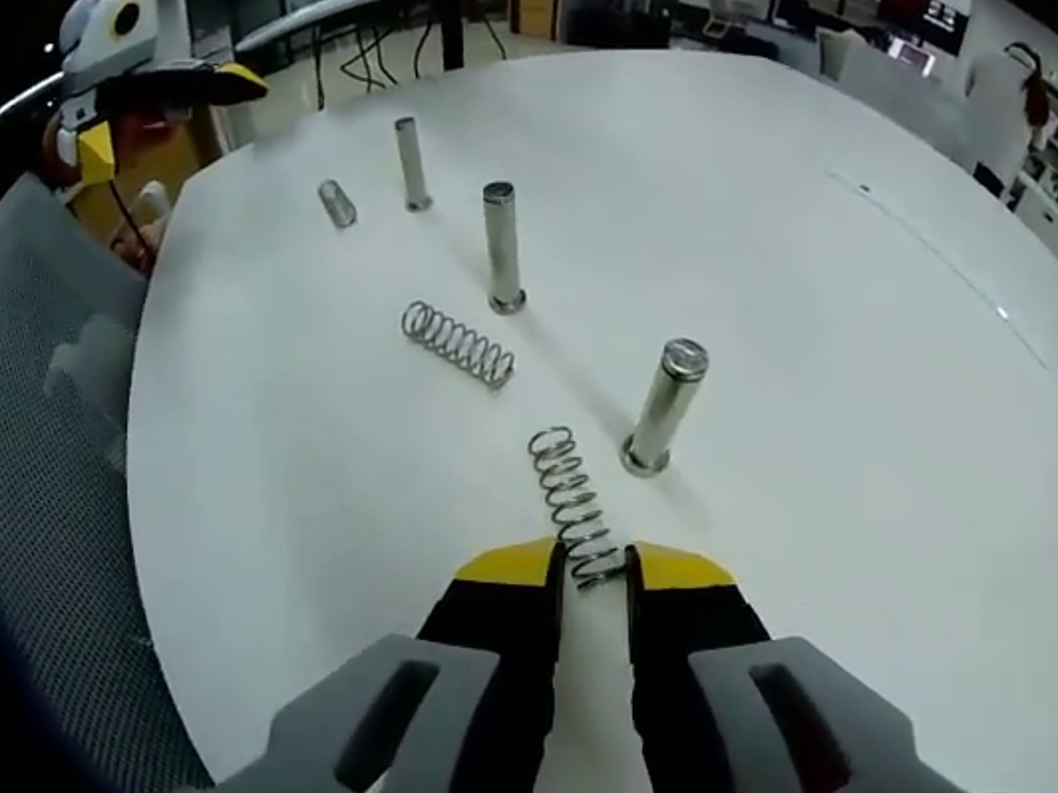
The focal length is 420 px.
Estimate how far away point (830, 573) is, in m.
0.119
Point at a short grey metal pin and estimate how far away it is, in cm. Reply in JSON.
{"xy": [510, 299], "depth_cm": 18.0}
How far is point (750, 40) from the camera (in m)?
3.232
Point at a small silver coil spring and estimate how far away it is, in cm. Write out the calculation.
Location: (553, 448)
Endpoints: (551, 514), (596, 498)
Size in the image = sqrt((596 - 551)^2 + (514 - 498)^2) = 48 px
Actual size ≈ 1.6 cm
Depth = focal length * actual size / size in the image = 420 * 1.6 / 48 = 14.0 cm
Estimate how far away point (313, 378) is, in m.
0.154
